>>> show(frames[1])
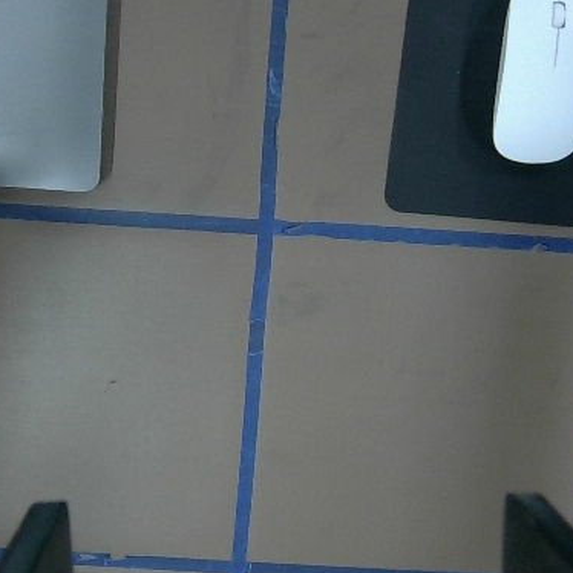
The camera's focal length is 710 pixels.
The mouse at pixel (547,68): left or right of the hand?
right
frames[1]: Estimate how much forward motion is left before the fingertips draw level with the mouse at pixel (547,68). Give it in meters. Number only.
0.278
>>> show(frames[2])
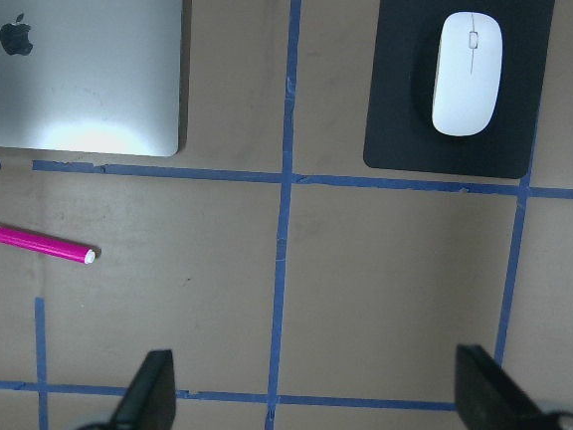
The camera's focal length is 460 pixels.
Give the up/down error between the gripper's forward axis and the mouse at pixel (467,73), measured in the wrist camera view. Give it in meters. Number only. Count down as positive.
-0.134
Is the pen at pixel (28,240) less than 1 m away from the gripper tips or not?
yes
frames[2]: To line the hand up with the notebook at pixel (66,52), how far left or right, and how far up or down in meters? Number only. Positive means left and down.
(0.210, -0.156)
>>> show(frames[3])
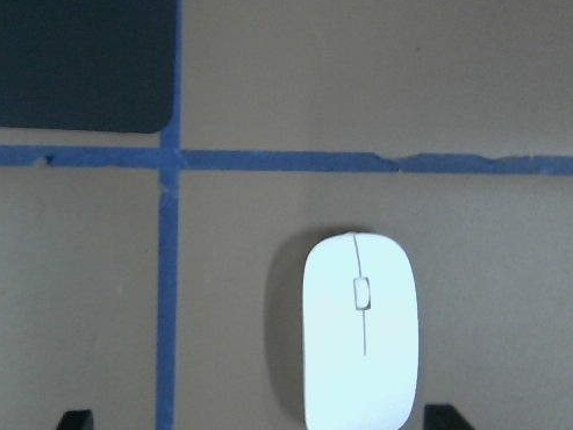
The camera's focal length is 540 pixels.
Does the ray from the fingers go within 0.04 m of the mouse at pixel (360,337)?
no
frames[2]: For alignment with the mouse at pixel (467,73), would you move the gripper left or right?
right
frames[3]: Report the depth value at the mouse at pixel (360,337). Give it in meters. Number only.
0.262
